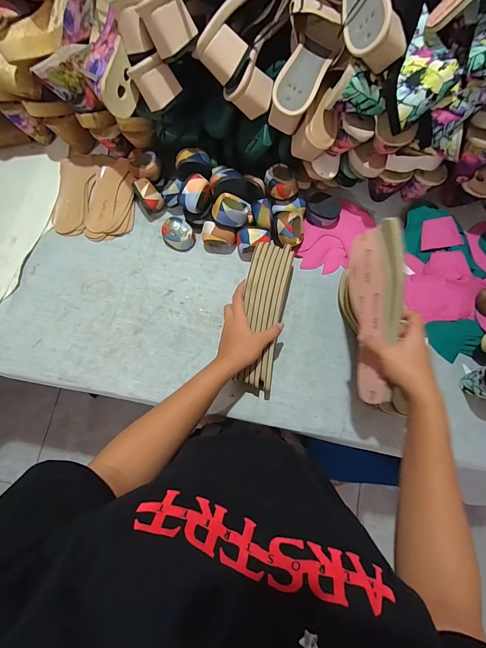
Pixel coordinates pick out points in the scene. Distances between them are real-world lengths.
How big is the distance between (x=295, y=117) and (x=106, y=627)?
582mm

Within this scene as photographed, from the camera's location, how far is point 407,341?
38.8 cm

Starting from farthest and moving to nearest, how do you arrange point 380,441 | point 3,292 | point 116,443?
point 3,292 > point 380,441 > point 116,443

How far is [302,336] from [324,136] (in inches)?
12.50

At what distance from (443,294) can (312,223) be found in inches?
10.60

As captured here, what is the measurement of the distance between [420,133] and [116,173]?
1.769 ft

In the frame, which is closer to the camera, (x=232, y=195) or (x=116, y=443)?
(x=116, y=443)

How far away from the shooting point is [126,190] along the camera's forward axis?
0.64 meters

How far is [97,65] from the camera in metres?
0.46

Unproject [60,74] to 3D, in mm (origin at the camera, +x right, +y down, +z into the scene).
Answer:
(-272, -373, 487)

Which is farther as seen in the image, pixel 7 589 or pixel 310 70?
pixel 310 70

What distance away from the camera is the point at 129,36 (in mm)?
437

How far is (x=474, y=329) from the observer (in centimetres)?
56.5

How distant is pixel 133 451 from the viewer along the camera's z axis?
0.36 m

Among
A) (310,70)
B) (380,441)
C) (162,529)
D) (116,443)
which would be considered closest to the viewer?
(162,529)

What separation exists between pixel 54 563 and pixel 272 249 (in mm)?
467

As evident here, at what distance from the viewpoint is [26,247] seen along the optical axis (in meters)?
0.62

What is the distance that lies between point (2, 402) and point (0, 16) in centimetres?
115.5

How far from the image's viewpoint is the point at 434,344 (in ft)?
1.88

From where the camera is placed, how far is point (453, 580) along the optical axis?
0.30 m

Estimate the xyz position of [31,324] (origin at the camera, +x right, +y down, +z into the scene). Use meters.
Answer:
(-0.383, 0.001, 0.588)

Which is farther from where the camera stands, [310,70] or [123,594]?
[310,70]

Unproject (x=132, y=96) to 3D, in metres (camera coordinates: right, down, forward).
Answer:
(-0.166, -0.340, 0.488)
